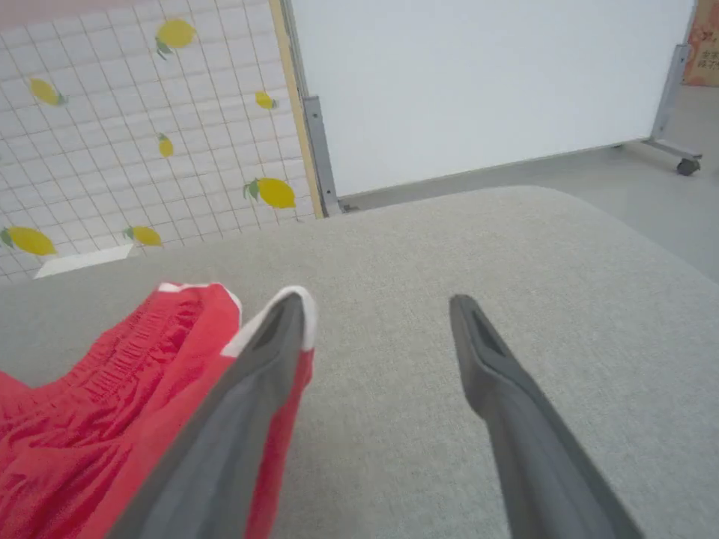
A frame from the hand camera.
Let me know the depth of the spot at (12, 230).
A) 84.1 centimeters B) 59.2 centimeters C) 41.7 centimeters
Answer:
A
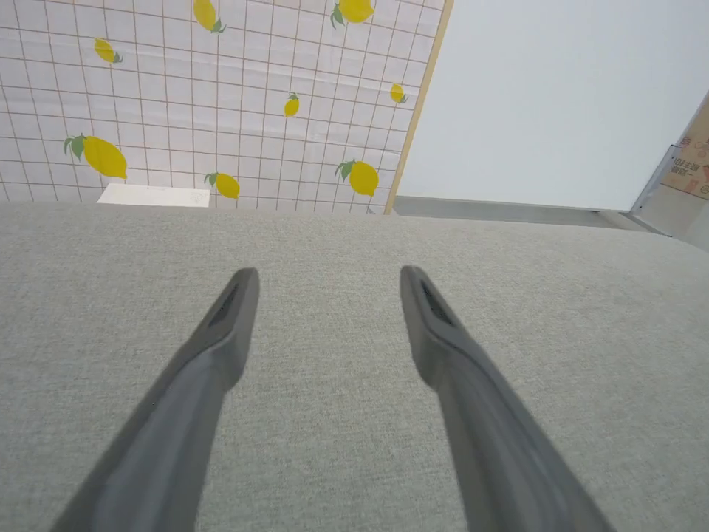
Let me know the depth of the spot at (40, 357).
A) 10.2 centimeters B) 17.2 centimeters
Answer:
B
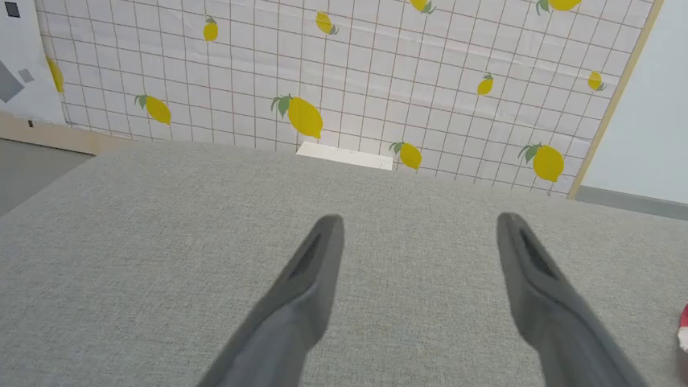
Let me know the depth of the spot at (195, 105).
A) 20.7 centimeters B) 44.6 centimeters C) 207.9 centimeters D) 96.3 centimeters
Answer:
D
